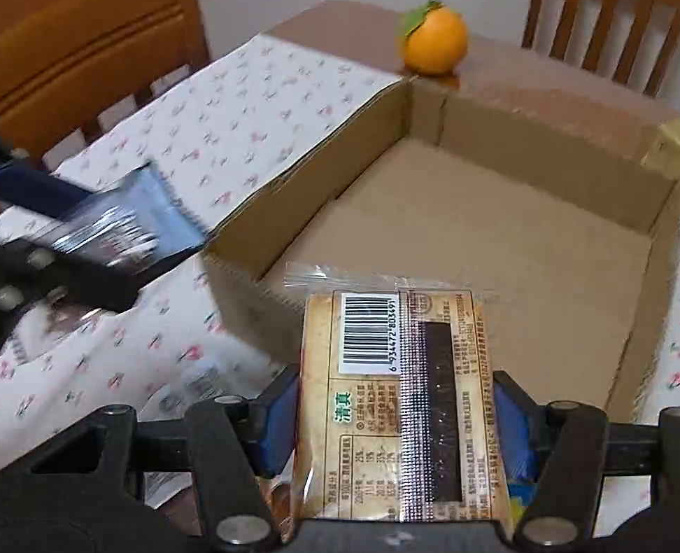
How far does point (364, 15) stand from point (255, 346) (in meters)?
0.53

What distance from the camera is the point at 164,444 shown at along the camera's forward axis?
90 millimetres

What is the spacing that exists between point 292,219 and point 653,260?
0.886 feet

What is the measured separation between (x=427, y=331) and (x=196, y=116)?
0.45 metres

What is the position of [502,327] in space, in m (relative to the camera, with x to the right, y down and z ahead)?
(0.105, 0.034, 0.326)

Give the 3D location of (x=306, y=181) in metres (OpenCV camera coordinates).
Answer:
(-0.024, -0.065, 0.356)

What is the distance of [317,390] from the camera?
125mm

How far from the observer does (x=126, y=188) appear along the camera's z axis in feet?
0.67

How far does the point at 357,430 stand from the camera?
117 mm

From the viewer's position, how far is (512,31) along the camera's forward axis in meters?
1.20

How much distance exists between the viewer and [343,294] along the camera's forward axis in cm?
14.4

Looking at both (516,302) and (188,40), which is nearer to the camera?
(516,302)

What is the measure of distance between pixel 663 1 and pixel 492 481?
1.19 m

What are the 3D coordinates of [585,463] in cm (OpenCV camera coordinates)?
(3.7, 2.9, 7.0)

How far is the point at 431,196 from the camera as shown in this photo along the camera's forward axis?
0.41m

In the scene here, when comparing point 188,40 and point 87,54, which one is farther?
point 188,40

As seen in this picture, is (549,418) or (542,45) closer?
(549,418)

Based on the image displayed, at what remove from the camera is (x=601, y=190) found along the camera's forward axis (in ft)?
1.25

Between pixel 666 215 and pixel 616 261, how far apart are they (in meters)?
0.06

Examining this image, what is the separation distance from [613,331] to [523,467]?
0.883 ft

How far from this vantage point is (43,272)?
0.388ft

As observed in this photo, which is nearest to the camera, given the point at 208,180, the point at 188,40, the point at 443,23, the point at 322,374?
the point at 322,374

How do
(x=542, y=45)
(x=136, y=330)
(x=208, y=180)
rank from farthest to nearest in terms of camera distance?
(x=542, y=45) > (x=208, y=180) > (x=136, y=330)
